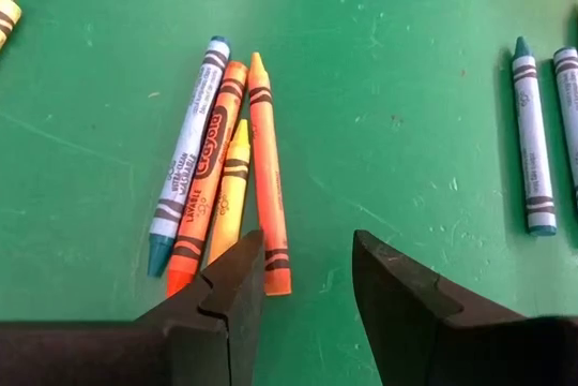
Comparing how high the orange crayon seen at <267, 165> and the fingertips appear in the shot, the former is higher.
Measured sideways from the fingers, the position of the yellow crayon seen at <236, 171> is 3 centimetres to the left.
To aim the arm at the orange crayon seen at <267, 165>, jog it 2 centimetres to the left and 2 centimetres up.
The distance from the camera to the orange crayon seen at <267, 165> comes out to 12 centimetres.
